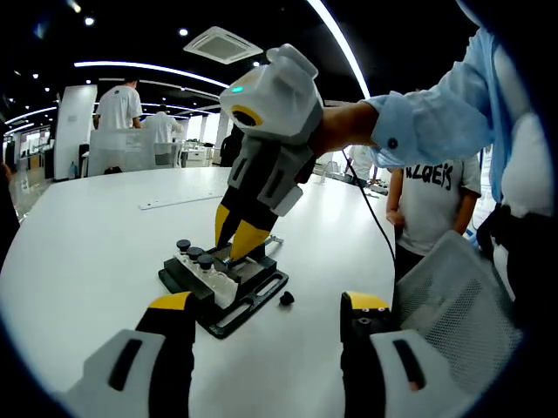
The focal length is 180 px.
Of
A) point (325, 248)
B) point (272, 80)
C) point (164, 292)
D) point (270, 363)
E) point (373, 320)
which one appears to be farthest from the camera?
point (325, 248)

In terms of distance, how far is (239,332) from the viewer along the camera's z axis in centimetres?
17.2

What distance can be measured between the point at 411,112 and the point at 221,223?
25.2 cm

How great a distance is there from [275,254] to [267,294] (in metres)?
0.118

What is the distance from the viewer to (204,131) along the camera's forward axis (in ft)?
20.014

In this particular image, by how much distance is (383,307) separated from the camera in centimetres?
7.5

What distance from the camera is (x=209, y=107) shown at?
5.859 meters

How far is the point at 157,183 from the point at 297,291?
0.705 metres

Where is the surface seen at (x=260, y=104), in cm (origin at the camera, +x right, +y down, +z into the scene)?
(-0.9, -7.7, 11.6)

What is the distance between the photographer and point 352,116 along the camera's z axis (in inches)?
6.68

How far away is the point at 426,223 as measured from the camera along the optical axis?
0.562 metres

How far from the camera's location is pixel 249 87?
0.364ft

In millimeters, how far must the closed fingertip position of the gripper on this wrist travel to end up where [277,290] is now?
144

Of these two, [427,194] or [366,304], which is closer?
[366,304]

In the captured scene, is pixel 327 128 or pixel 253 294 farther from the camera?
pixel 253 294

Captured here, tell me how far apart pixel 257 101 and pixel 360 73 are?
342.3cm

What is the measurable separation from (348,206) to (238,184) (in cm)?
75.6

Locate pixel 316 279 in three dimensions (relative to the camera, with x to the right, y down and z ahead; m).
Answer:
(0.074, 0.115, 0.289)

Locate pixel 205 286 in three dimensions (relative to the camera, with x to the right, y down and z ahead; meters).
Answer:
(-0.072, 0.080, 0.174)

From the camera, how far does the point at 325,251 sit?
15.26 inches

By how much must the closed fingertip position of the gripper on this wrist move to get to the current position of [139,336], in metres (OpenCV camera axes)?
(-0.059, -0.006, -0.068)

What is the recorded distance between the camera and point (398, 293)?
0.867ft

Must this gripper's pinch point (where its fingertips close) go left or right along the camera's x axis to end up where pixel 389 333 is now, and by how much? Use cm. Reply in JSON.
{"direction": "right", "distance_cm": 4.4}

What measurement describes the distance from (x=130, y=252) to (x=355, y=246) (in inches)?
19.54

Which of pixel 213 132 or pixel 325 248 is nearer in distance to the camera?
pixel 325 248

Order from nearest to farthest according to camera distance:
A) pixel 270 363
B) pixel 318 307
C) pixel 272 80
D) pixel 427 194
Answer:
pixel 272 80 → pixel 270 363 → pixel 318 307 → pixel 427 194

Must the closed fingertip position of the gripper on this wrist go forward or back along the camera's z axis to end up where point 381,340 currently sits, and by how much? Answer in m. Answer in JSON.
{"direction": "back", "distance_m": 0.067}
